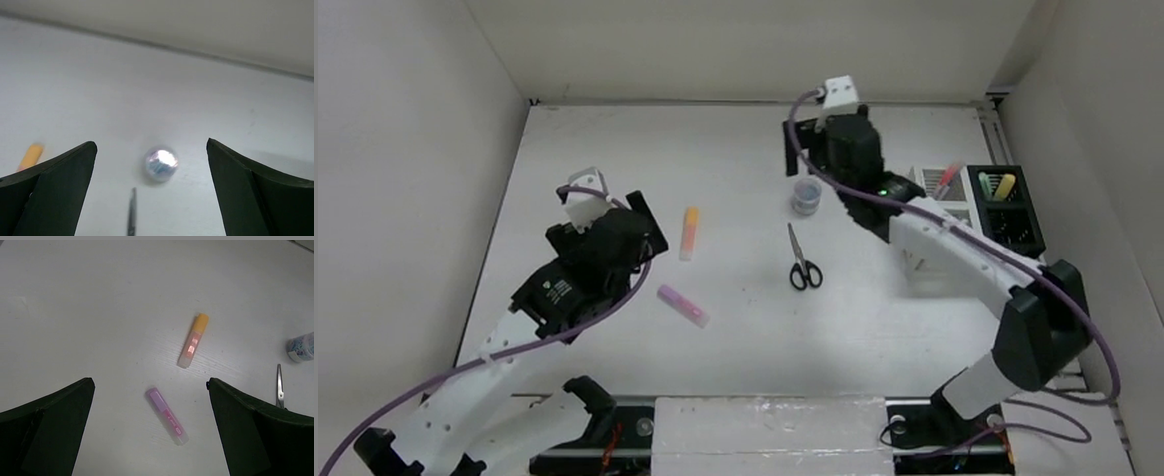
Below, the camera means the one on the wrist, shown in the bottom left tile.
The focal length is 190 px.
Question: I need to line up with the purple highlighter at pixel (167, 416). How far sideways?
A) left: 23 millimeters B) right: 23 millimeters
Answer: B) right: 23 millimeters

Question: distance from camera to the purple highlighter at pixel (167, 416)?
A) 577 millimeters B) 353 millimeters C) 216 millimeters D) 945 millimeters
Answer: B) 353 millimeters

